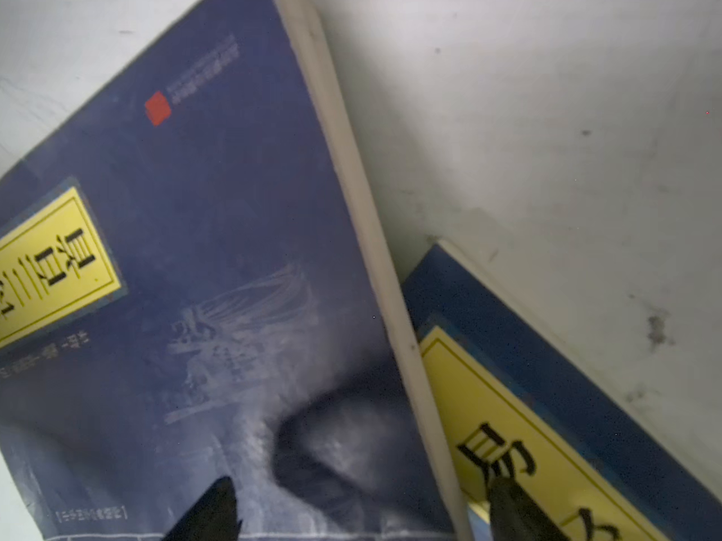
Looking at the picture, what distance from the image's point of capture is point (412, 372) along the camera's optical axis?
8.3cm

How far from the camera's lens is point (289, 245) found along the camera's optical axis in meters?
0.09

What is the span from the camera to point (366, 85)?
93mm

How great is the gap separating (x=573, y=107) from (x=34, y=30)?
155mm

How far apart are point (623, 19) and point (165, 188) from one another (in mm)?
106

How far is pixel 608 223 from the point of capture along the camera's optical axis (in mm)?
84

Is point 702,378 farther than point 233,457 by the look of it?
No

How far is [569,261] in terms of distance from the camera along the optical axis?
0.09m

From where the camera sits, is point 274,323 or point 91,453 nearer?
point 274,323

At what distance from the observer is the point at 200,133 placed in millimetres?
88

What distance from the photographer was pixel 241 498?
108mm

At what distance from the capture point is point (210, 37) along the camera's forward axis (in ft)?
0.27

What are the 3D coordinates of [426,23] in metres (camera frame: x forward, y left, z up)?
(0.087, -0.015, 0.052)

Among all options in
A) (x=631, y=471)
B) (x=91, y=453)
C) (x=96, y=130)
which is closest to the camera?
(x=631, y=471)

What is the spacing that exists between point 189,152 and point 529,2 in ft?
0.26

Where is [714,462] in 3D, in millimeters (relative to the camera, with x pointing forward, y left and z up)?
(87, -81, -41)

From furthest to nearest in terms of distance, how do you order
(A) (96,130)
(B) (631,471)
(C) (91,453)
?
(C) (91,453)
(A) (96,130)
(B) (631,471)

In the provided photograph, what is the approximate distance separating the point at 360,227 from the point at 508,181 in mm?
37

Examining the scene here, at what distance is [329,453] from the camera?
0.09 metres

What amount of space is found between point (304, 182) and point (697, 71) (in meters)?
0.08

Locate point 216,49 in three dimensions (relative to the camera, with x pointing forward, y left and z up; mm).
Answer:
(83, 31, 45)

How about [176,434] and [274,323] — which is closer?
[274,323]

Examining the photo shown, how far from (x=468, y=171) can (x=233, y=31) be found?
0.192 ft
